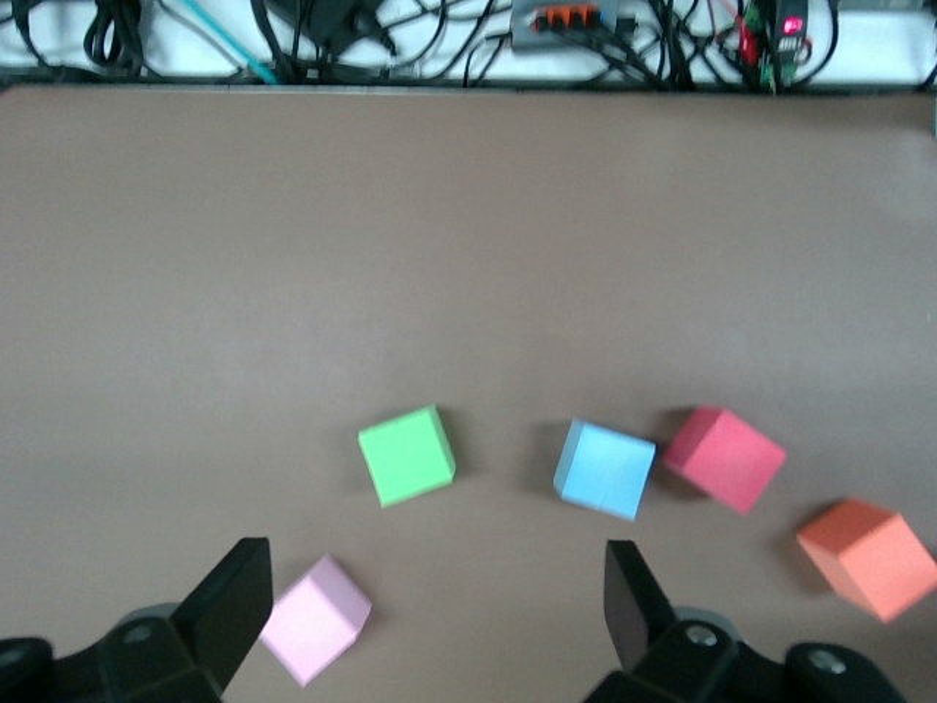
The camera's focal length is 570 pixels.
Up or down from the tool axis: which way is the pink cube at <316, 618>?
down
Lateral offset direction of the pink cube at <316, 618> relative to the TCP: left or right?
left
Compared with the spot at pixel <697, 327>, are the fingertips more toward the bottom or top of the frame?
bottom
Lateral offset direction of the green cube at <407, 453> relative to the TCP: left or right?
left
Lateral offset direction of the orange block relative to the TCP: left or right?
right
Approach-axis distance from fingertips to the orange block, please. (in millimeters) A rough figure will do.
273
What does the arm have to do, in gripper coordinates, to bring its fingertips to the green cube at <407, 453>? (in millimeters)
42 left, 39 down, 287 forward
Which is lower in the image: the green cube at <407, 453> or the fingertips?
the fingertips
